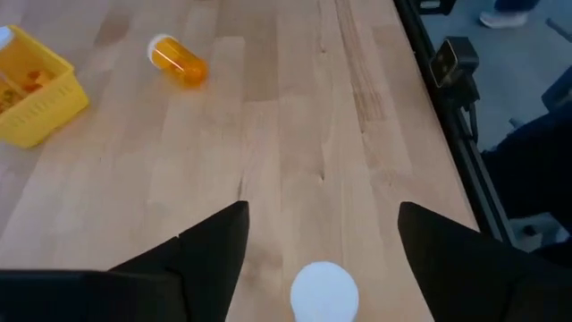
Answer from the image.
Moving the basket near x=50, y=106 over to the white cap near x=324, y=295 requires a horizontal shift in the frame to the right.
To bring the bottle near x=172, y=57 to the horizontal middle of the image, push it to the right.
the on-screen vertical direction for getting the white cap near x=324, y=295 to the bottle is up
